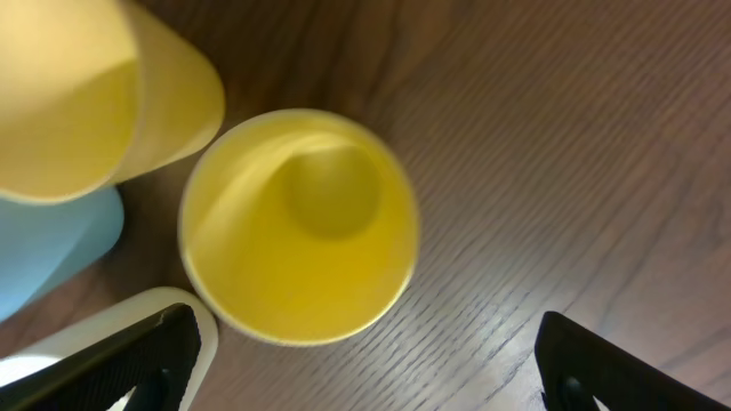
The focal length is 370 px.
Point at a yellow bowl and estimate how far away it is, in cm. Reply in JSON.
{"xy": [300, 216], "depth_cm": 20.0}
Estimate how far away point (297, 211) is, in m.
0.199
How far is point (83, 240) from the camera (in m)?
0.172
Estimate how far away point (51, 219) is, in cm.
15.3
